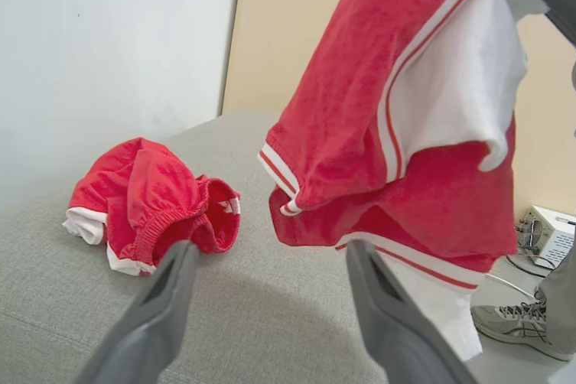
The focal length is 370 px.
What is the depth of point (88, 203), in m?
0.384
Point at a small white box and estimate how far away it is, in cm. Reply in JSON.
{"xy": [548, 224], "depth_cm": 140.5}
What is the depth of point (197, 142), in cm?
70.6
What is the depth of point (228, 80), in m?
1.454
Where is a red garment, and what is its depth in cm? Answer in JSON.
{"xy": [144, 207], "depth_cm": 33.7}
